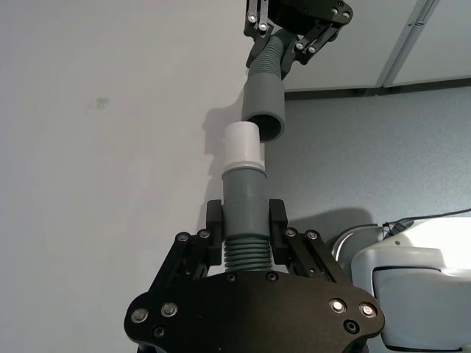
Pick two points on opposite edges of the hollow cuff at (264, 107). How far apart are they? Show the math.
Physical size ~ 3.0 cm
Edge pixels: (242, 107), (284, 107)
Apparent size = 284 - 242 = 42 px
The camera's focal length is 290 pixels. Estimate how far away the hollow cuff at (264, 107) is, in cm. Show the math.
Depth = focal length * physical size / apparent size = 290 * 3.0 / 42 = 20.7 cm
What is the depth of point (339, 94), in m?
1.251
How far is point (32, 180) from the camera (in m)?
0.280
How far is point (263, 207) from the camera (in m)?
0.167
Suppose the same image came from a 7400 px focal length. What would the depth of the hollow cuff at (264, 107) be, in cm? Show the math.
Depth = focal length * physical size / apparent size = 7400 * 3.0 / 42 = 528.6 cm
